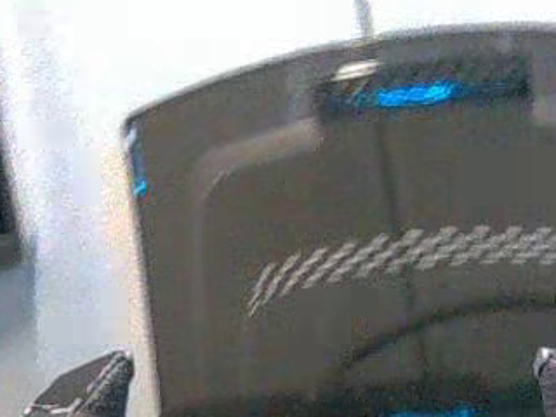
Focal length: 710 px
How far off is the raised grey lid near (431, 221) from whoever took this picture?
46.8 centimetres.
How far is the surface at (106, 365) from me, looking through this camera?
9.9 centimetres.
Give me the depth of the surface at (436, 14).
63.0 centimetres.
If I drew a straight line from the surface at (436, 14) to the surface at (198, 155), how long would it be?
27.8 centimetres.
Camera distance of the surface at (513, 238)?
46.8 centimetres.
Compute the depth of the surface at (198, 155) in camera coordinates.
47.0 centimetres.
nearer the camera? the surface at (13, 86) or the surface at (275, 357)
The surface at (275, 357).
